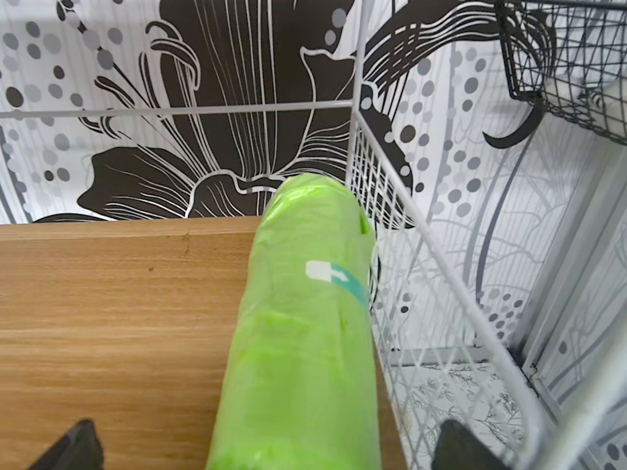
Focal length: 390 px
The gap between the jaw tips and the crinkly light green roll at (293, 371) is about 0.7 inches.
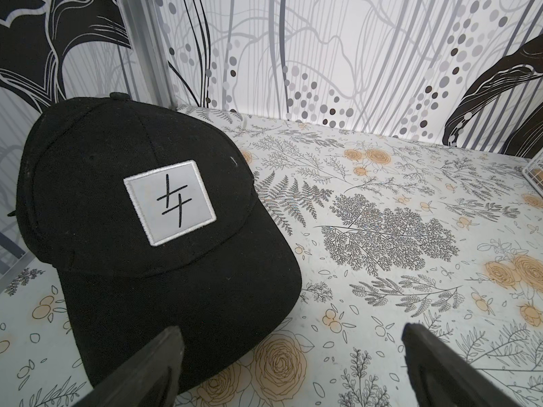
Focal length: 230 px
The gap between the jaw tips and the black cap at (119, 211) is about 5.6 inches.
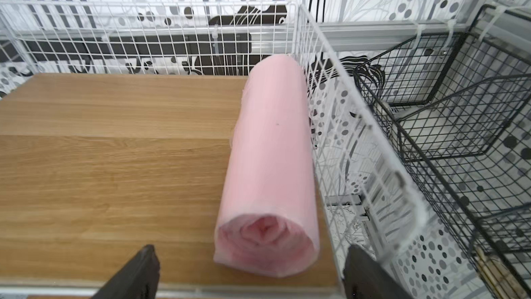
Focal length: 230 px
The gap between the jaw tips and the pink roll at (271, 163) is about 1.5 inches.
